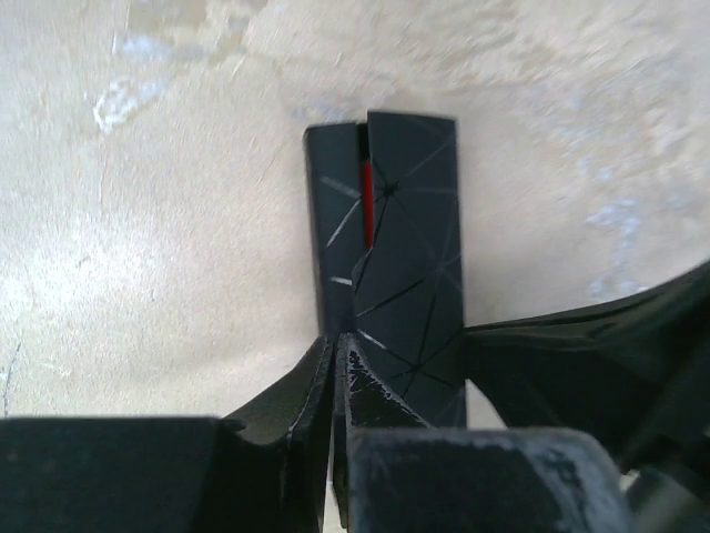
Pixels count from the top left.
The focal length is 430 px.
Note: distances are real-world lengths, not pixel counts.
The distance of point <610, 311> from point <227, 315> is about 14.5 cm.
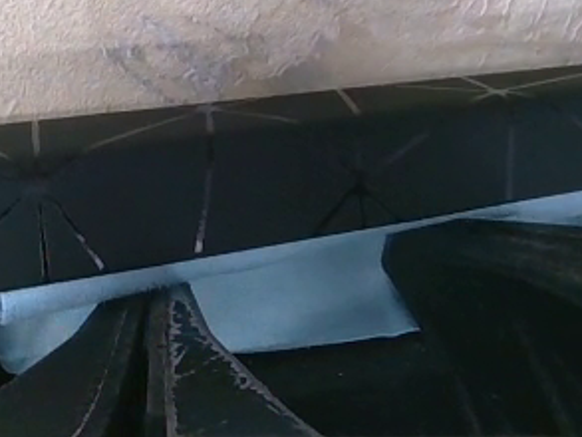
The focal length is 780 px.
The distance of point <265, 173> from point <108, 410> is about 5.3 cm.
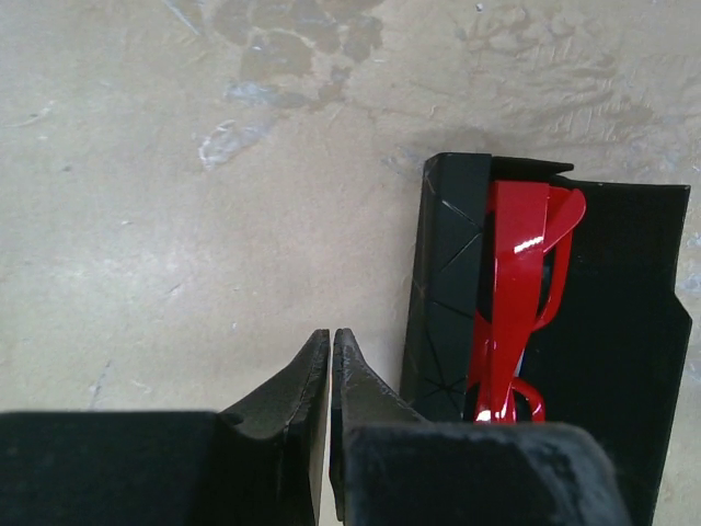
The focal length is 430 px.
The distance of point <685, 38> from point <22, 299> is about 30.7 cm.
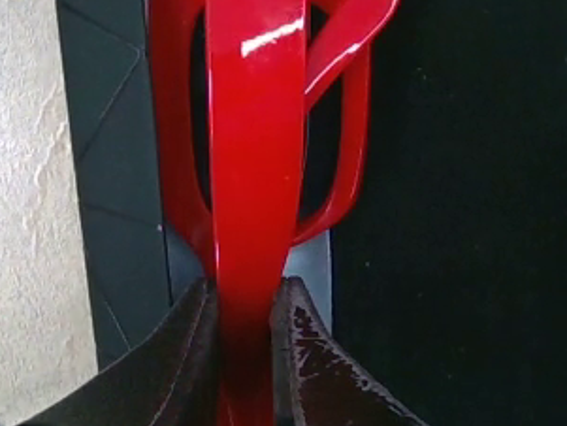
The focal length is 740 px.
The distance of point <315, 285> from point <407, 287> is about 2.3 cm.
